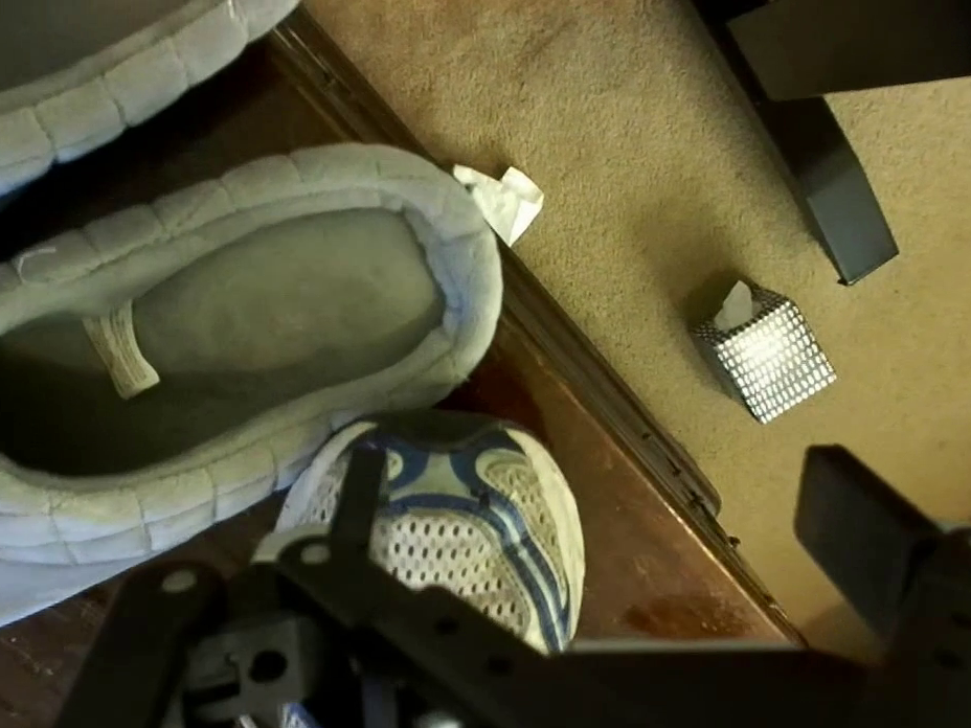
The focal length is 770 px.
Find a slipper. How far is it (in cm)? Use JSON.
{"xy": [120, 388], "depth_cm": 23.3}
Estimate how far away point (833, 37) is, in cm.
63.5
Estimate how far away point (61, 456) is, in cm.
24.4
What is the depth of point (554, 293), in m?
1.034
